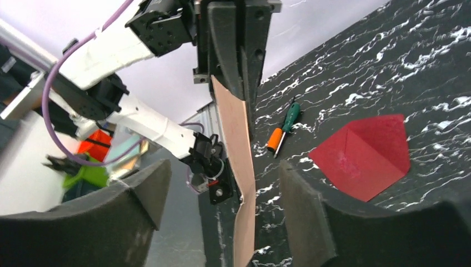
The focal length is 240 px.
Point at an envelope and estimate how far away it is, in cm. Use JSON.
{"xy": [360, 158], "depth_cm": 49.7}
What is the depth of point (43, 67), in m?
0.680
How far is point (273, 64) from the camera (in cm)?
82.0
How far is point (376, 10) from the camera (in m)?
0.703
